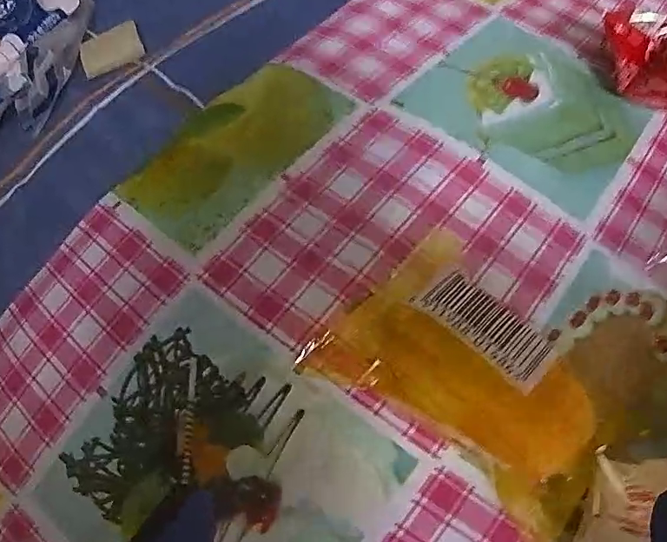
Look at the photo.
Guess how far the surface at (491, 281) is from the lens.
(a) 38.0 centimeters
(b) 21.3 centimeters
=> (b)
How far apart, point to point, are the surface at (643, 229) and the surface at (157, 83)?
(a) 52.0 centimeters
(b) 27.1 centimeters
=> (b)
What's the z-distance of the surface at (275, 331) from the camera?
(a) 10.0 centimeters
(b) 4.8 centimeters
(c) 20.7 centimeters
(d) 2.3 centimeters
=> (c)
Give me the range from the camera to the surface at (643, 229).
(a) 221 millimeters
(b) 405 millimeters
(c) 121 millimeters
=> (a)
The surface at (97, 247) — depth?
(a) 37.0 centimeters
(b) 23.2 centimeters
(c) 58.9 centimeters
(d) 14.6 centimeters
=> (b)
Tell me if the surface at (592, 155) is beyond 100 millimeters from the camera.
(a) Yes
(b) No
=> (a)
